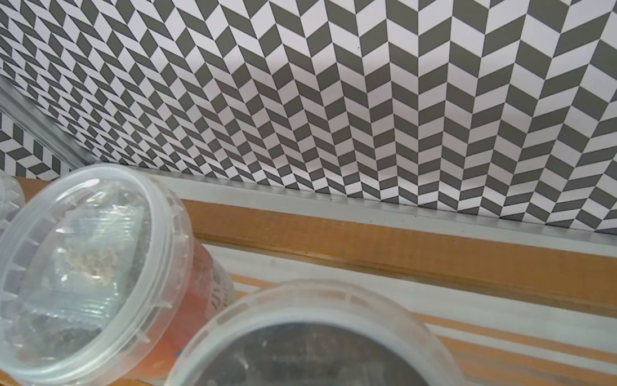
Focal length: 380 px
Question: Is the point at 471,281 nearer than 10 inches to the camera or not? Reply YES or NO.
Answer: YES.

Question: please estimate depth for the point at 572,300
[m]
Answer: 0.144 metres.

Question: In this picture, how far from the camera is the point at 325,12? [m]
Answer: 0.318 metres.

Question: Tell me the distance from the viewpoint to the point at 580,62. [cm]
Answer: 29.4 centimetres.

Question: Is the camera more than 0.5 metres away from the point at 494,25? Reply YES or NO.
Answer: NO.

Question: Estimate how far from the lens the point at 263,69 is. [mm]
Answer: 387 millimetres.

